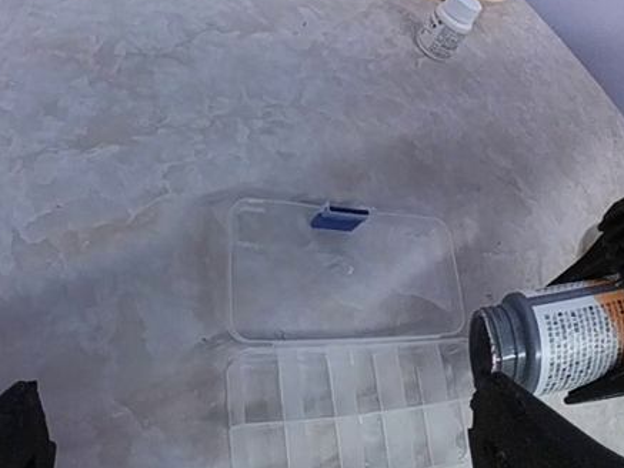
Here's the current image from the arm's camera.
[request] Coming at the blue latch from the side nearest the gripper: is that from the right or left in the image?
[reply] left
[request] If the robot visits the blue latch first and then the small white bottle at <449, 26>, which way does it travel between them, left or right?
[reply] right
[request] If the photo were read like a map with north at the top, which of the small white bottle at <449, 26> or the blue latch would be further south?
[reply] the blue latch
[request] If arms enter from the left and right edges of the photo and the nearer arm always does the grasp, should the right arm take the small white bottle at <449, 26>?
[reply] yes
